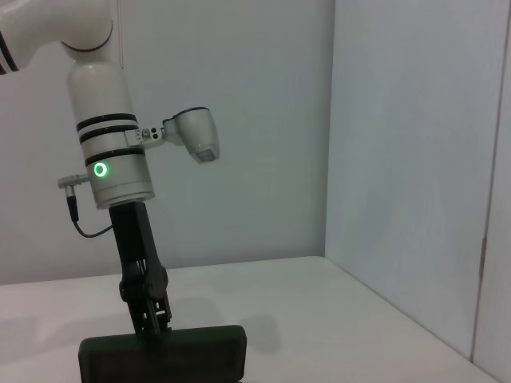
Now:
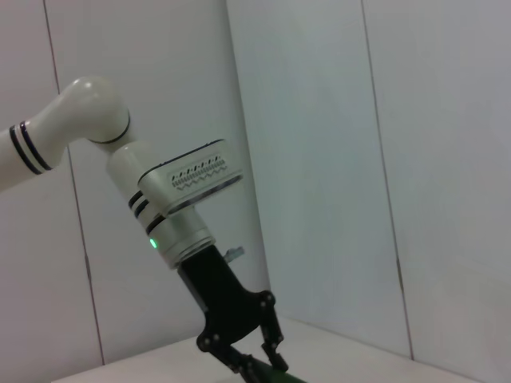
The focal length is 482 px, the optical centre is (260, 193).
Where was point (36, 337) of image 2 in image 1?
[65, 231]
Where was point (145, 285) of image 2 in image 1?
[186, 200]
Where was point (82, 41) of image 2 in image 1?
out of view
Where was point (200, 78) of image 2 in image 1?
out of view
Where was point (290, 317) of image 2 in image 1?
[339, 267]
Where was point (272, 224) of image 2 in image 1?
[340, 160]
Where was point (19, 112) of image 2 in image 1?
out of view
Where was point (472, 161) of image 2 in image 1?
out of view
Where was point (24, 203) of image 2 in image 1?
[65, 87]
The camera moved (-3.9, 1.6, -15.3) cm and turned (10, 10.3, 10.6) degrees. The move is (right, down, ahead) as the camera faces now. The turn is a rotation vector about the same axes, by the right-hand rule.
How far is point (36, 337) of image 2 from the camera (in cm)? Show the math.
In image 1: (65, 231)
Lens distortion: small
Corrected for the turn = (65, 231) rotated by (-10, -10.3, -10.6) degrees = (-34, 375)
Disparity in x = -34 - 36 = -70 px
Pixels from centre = -34 - 260 = -294 px
Depth = (focal length × move right - pixels from centre × move ahead) / disparity = (482 × (-3.9) - (-294) × (-15.3)) / (-70) = (-1879.8 - 4498.2) / (-70) = -6378 / (-70) = 91.1 cm
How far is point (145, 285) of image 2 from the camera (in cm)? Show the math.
In image 1: (186, 200)
Lens distortion: small
Corrected for the turn = (186, 200) rotated by (-10, -10.3, -10.6) degrees = (102, 310)
Disparity in x = 102 - 145 = -43 px
Pixels from centre = 102 - 260 = -158 px
Depth = (focal length × move right - pixels from centre × move ahead) / disparity = (482 × (-3.9) - (-158) × (-15.3)) / (-43) = (-1879.8 - 2417.4) / (-43) = -4297.2 / (-43) = 99.9 cm
